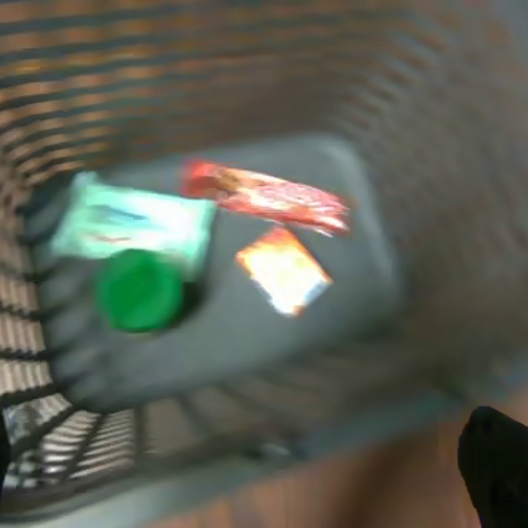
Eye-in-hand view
An arrow drawn on the photo from the small orange-and-white sachet at (282, 273) to the round green lid points which way horizontally, right or left?
Left
Would moving the red wrapper rightward in the camera view bring it horizontally closer to the green-and-white packet at (132, 220)?
No
Split the photo with one vertical cut so the round green lid and the red wrapper land in different parts: is the red wrapper in the left or right part?
Right
If this photo were flipped upside down, would the red wrapper appear below the round green lid?
Yes
